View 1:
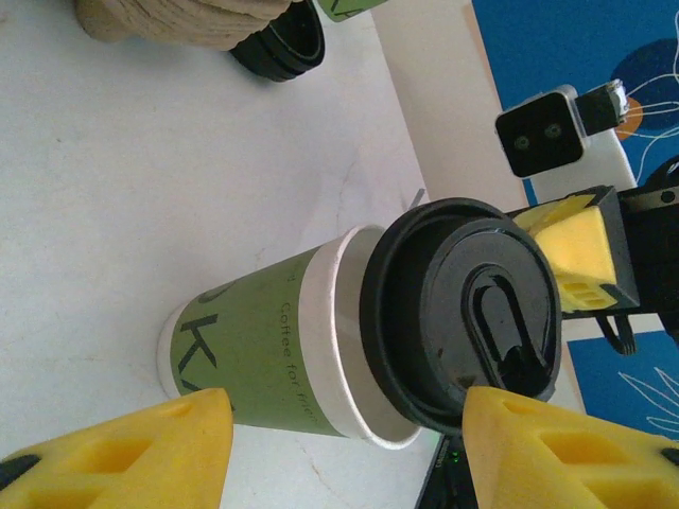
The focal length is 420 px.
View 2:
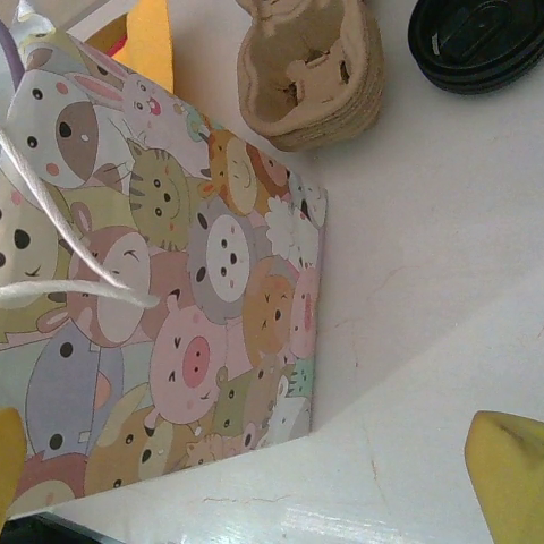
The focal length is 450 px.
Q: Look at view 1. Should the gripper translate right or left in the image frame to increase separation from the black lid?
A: left
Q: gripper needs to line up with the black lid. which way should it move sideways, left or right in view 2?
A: right
